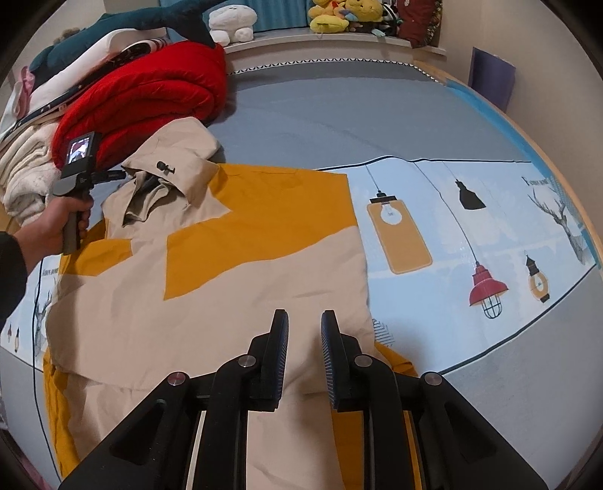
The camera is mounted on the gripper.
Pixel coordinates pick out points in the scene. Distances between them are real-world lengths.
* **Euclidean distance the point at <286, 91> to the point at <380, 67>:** 48.1 cm
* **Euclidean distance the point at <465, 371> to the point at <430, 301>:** 9.4 cm
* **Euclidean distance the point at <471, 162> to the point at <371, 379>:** 47.8 cm
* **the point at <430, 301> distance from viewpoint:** 23.0 cm
